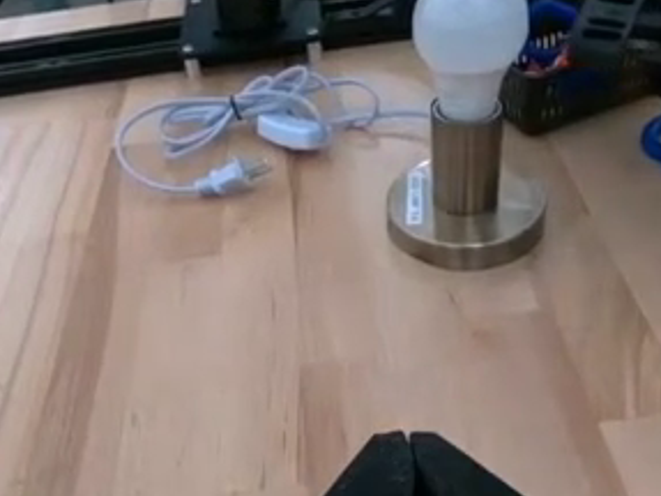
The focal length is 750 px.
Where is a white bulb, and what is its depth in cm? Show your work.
Location: (470, 14)
Edge pixels: (416, 15), (512, 60)
Size in pixels = sqrt((512 - 416)^2 + (60 - 15)^2) = 106 px
Physical size ≈ 5.4 cm
Distance from the camera = focal length * physical size / size in pixels = 750 * 5.4 / 106 = 38.2 cm
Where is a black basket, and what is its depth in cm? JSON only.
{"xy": [553, 100], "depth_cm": 51.8}
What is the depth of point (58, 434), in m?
0.38
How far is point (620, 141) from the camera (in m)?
0.52
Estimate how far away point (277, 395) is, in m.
0.39
